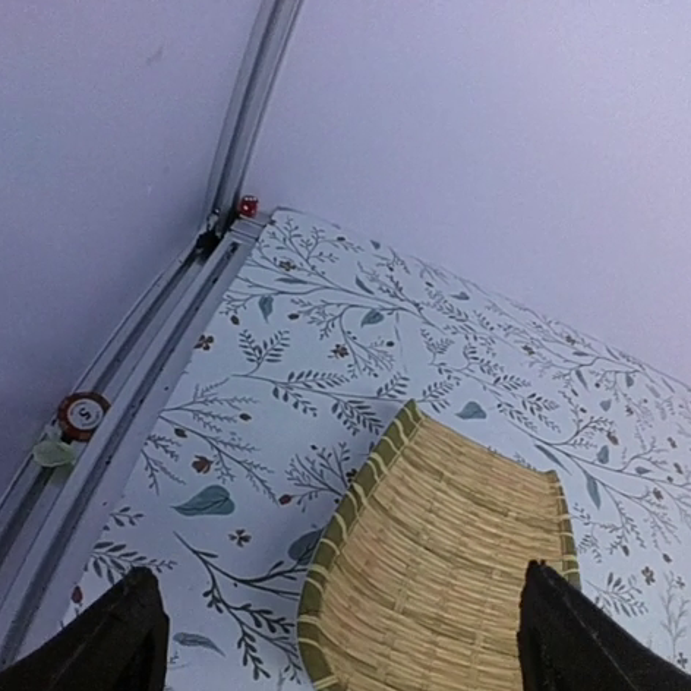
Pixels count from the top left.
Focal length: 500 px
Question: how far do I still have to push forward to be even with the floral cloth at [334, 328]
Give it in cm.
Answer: 31.1

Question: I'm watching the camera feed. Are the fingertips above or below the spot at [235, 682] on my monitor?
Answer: above

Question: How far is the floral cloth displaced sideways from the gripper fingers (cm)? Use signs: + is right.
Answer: -0.7

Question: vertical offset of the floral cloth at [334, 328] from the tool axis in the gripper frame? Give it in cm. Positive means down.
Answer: 7.6

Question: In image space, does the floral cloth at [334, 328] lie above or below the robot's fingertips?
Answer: above

